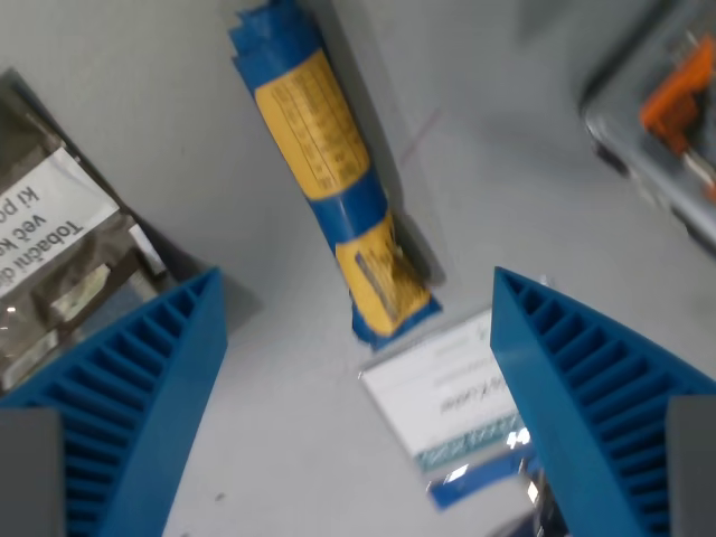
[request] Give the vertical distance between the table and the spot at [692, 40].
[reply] 2.0 cm
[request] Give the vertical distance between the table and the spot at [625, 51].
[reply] 0.0 cm
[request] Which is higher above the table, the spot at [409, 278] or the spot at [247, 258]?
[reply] the spot at [409, 278]
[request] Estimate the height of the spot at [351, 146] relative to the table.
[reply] 3.0 cm
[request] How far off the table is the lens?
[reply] 29.8 cm
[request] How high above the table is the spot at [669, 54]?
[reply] 1.9 cm
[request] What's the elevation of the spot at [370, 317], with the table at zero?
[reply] 2.9 cm
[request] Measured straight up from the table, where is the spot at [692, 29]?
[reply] 1.8 cm
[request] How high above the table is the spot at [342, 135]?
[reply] 3.1 cm
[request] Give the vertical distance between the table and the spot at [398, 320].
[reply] 2.9 cm
